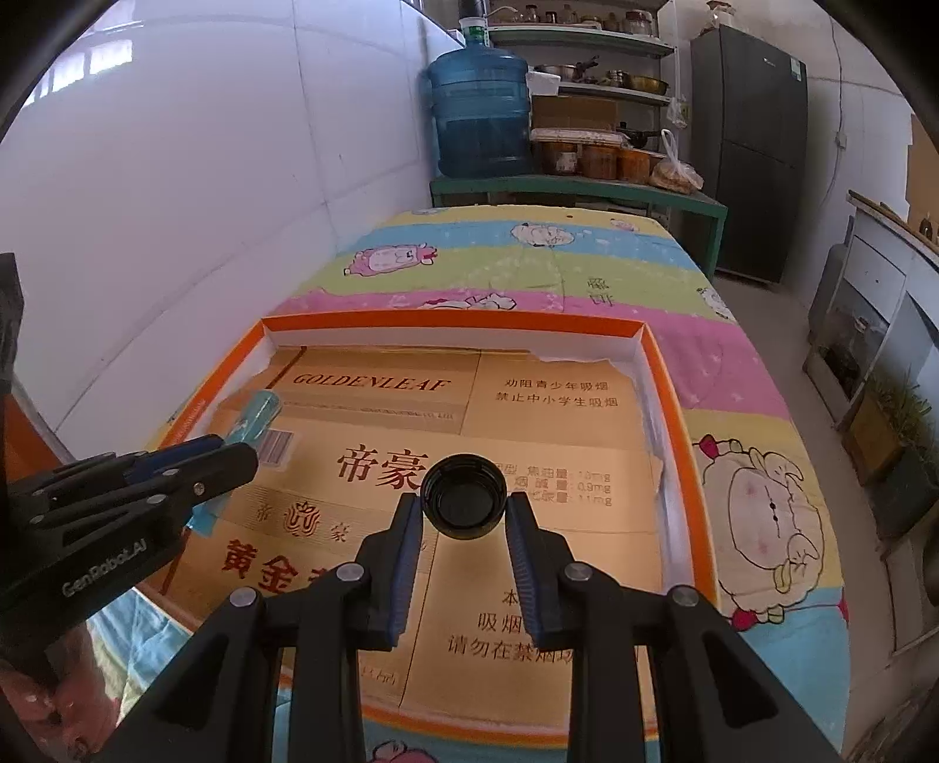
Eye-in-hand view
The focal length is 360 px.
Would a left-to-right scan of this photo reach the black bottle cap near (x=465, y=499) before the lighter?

No.

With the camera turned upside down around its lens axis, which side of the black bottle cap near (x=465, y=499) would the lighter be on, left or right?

Right.

